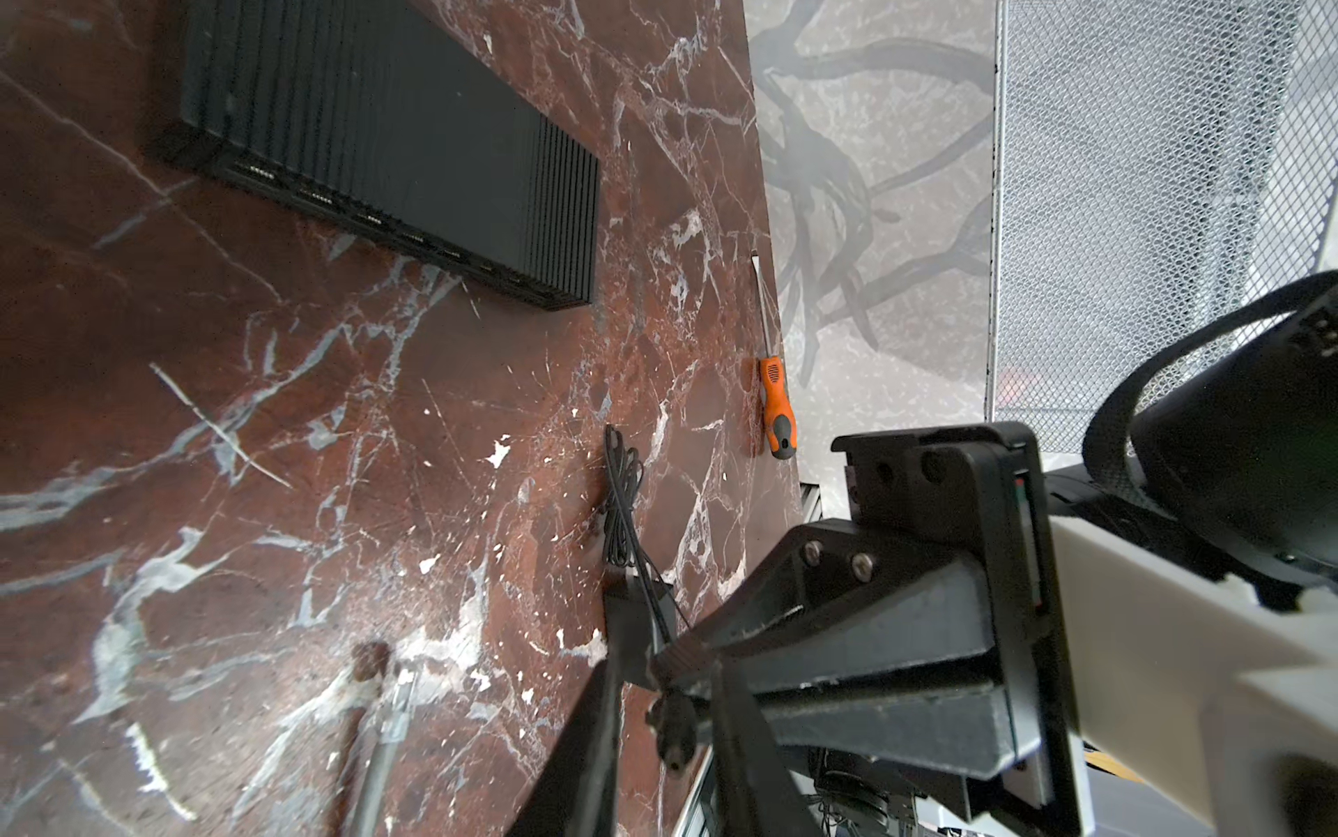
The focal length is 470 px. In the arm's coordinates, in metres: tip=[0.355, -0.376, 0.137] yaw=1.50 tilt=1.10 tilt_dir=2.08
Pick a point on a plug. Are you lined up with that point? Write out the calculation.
Plug: pixel (673, 724)
Going straight down, the gripper lands at: (347, 590)
Offset right in the picture ≈ 0.004 m
Offset up in the picture ≈ -0.009 m
Picture right, in the arm's axes = (cos(yaw), sin(yaw)) = (cos(1.50), sin(1.50)) = (0.071, 0.997)
Picture up, in the arm's axes = (-sin(yaw), cos(yaw)) = (-0.997, 0.071)
Move = offset right × picture right + offset up × picture up = 0.004 × (0.071, 0.997) + (-0.009) × (-0.997, 0.071) = (0.009, 0.003) m
Goal = tip + move = (0.355, -0.376) + (0.009, 0.003) = (0.364, -0.373) m
Length of the move = √(0.009² + 0.003²) = 0.009 m
Lined up (within 0.02 m)? 0.009 < 0.02, so yes
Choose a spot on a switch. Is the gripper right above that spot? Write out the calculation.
Switch: pixel (391, 145)
Going straight down, the gripper lands at: (347, 590)
Offset right in the picture ≈ -0.005 m (measured parallel to the ground, though from here the point appears right of the landing spot)
Offset up in the picture ≈ 0.130 m
Picture right, in the arm's axes = (cos(yaw), sin(yaw)) = (cos(1.50), sin(1.50)) = (0.071, 0.997)
Picture up, in the arm's axes = (-sin(yaw), cos(yaw)) = (-0.997, 0.071)
Move = offset right × picture right + offset up × picture up = -0.005 × (0.071, 0.997) + 0.130 × (-0.997, 0.071) = (-0.130, 0.004) m
Goal = tip + move = (0.355, -0.376) + (-0.130, 0.004) = (0.225, -0.372) m
Length of the move = √((-0.130)² + 0.004²) = 0.130 m
Lined up (within 0.02 m)? 0.130 ≥ 0.02, so no
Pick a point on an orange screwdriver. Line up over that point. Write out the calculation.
Orange screwdriver: pixel (778, 413)
Going straight down, the gripper lands at: (347, 590)
Offset right in the picture ≈ 0.386 m
Offset up in the picture ≈ 0.068 m
Picture right, in the arm's axes = (cos(yaw), sin(yaw)) = (cos(1.50), sin(1.50)) = (0.071, 0.997)
Picture up, in the arm's axes = (-sin(yaw), cos(yaw)) = (-0.997, 0.071)
Move = offset right × picture right + offset up × picture up = 0.386 × (0.071, 0.997) + 0.068 × (-0.997, 0.071) = (-0.040, 0.390) m
Goal = tip + move = (0.355, -0.376) + (-0.040, 0.390) = (0.315, 0.014) m
Length of the move = √((-0.040)² + 0.390²) = 0.392 m
Lined up already (within 0.02 m)? 0.392 ≥ 0.02, so no
